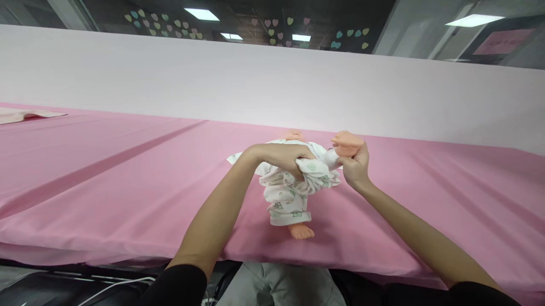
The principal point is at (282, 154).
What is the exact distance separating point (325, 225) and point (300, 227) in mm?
77

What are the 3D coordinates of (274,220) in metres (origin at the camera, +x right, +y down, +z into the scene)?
(-0.016, 0.170, 0.257)

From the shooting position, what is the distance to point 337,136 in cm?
23.5

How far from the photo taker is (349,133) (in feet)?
0.760

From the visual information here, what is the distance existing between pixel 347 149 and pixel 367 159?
0.148ft

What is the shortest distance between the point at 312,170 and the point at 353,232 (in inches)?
8.77

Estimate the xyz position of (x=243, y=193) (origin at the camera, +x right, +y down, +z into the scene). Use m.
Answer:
(-0.064, 0.086, 0.216)

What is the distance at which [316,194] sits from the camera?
14.40 inches

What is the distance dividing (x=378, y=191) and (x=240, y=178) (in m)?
0.241

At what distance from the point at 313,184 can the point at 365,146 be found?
0.446 feet

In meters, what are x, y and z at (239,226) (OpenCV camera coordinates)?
(-0.087, 0.195, 0.268)

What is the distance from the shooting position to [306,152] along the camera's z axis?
0.225 m

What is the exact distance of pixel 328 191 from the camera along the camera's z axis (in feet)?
1.249

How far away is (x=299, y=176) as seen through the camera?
234 millimetres

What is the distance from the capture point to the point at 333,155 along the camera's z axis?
0.277 meters

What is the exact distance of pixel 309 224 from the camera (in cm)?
28.2

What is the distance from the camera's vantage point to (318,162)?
0.217 m
